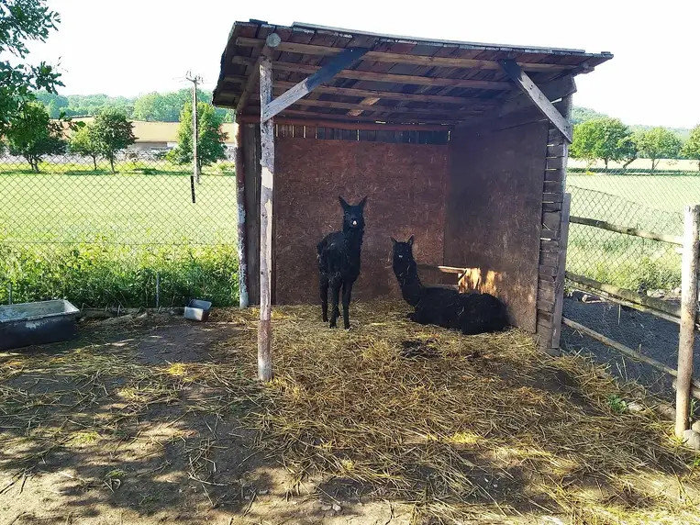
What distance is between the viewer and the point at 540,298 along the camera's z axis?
20.7 feet

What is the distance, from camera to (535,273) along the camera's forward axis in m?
6.31

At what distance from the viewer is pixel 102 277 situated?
290 inches

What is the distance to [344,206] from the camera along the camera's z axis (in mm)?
7300

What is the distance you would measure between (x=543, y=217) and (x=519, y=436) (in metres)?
3.02

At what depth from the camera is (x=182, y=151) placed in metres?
47.5

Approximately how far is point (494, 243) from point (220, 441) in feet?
16.3

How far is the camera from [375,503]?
3197 mm

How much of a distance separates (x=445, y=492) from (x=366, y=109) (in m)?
5.70

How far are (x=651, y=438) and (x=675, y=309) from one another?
123cm

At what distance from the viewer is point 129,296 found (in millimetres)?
7452

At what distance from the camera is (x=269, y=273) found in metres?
5.13

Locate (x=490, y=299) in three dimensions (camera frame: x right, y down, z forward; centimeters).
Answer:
(200, 53, 702)

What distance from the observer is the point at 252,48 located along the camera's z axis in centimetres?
481

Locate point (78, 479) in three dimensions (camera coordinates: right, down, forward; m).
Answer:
(-1.86, 1.48, 3.34)

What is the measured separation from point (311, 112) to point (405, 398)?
195 inches

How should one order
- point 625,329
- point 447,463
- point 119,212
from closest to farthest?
point 447,463 → point 625,329 → point 119,212

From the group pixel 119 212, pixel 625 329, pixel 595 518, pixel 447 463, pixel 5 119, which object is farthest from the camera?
pixel 119 212

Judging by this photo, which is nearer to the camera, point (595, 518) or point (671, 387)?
point (595, 518)

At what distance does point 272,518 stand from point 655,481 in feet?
8.84

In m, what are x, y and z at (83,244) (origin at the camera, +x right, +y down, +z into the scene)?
(-4.17, -0.28, 7.63)

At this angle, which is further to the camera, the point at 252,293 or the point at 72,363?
the point at 252,293

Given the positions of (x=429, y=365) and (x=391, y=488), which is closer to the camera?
(x=391, y=488)
